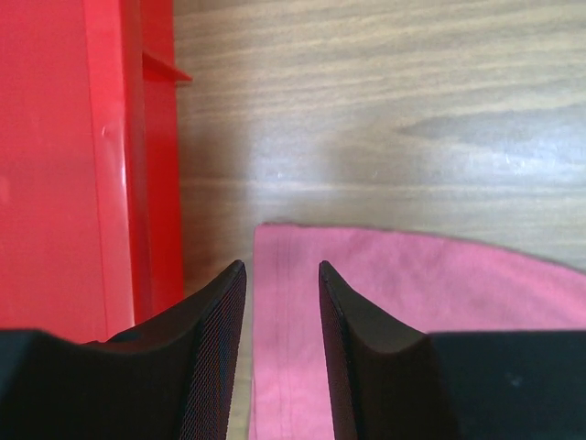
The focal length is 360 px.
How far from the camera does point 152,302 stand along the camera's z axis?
0.14 meters

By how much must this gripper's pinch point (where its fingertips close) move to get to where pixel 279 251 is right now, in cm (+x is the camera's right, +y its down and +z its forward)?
(-0.2, -0.4, 5.1)

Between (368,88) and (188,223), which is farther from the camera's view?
(188,223)

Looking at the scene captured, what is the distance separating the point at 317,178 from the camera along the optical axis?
19.1 centimetres

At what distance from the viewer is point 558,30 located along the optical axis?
16.5 cm

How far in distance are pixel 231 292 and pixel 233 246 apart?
0.296 ft

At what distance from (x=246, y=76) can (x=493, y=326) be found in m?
0.19

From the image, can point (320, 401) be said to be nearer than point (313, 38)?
No

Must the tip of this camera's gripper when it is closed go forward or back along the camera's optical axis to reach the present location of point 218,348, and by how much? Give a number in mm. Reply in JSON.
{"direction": "back", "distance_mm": 51}

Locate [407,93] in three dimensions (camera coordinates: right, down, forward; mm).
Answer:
(56, -65, 178)

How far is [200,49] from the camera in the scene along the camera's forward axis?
189 mm

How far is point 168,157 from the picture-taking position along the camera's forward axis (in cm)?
18.1

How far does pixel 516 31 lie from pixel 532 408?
0.637 feet

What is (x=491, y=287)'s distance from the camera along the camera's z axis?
187 millimetres

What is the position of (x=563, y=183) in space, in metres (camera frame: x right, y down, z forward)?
(0.132, -0.020, 0.175)

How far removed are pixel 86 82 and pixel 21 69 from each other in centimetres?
4.1

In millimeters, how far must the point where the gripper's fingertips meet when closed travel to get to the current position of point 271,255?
52

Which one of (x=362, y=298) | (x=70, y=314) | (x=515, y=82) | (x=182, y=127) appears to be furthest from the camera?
(x=70, y=314)

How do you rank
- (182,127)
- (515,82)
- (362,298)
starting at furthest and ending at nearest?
(182,127)
(515,82)
(362,298)

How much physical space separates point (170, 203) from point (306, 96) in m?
0.09

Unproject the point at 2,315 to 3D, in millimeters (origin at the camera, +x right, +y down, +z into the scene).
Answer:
(-188, 59, 228)

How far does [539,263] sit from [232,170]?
16.8 cm

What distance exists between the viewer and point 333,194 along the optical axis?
191 millimetres

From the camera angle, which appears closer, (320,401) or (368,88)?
(368,88)

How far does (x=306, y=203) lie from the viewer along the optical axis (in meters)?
0.19

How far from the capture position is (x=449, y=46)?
0.17m

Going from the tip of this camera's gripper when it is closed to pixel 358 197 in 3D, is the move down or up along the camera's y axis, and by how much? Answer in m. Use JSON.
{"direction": "up", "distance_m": 0.033}
